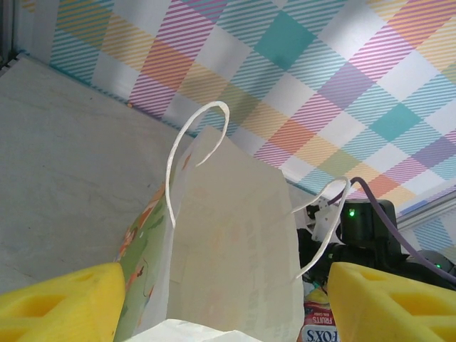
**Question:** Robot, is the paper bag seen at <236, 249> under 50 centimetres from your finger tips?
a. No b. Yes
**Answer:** b.

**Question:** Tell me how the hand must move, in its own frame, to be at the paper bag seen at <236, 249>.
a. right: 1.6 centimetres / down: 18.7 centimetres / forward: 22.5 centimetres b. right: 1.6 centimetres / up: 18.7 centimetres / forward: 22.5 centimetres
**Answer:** a.

